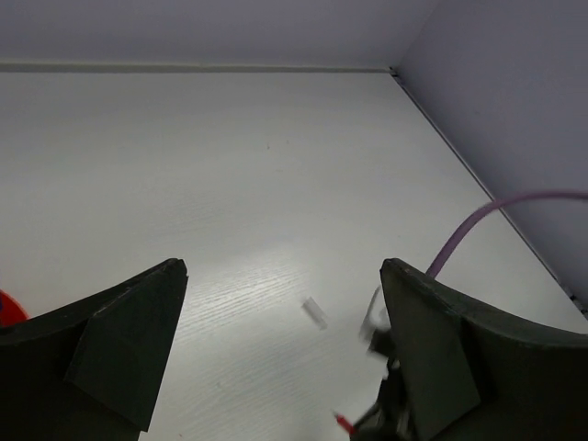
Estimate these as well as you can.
- distance camera to the spot at x=409, y=375: 115 mm
- nearer to lens (the spot at x=387, y=91 / the spot at x=146, y=365): the spot at x=146, y=365
- estimated 3D distance, the spot at x=170, y=67 to the spot at x=396, y=326: 640 mm
- line length the spot at x=409, y=375 to the spot at x=387, y=91: 843 mm
- distance between the spot at x=146, y=365 and the spot at x=386, y=171: 633 mm
- farther from camera (the spot at x=396, y=326 vs the spot at x=519, y=310): the spot at x=519, y=310
- distance from camera to the spot at x=386, y=171: 687 mm
